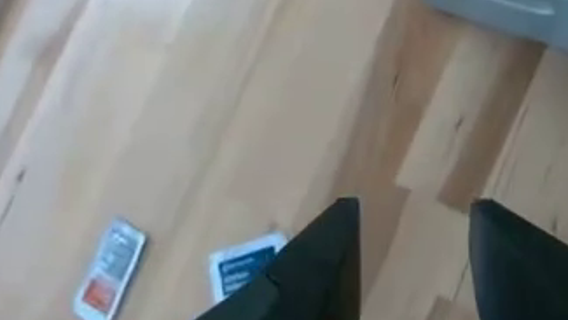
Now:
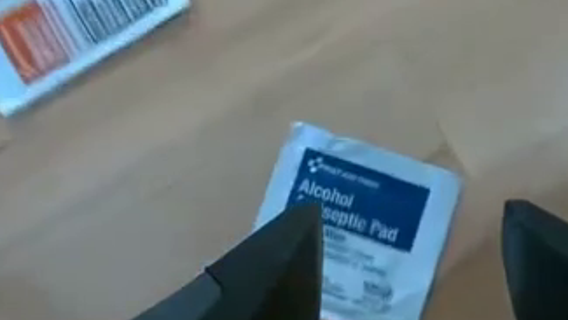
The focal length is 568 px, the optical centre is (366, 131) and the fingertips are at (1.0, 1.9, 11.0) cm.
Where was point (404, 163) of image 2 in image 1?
[259, 241]
